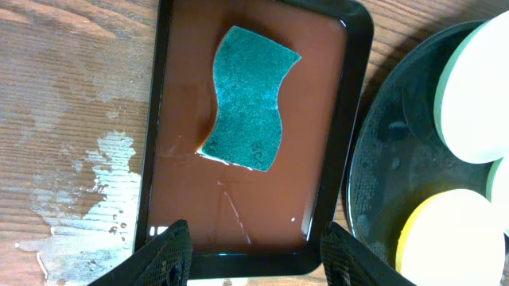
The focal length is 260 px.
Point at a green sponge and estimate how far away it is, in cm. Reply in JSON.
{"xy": [253, 62], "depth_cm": 22.4}
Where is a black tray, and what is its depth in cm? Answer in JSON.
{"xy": [297, 262], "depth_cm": 28.3}
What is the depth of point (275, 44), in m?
0.226
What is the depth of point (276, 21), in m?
0.248
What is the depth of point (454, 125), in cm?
32.1
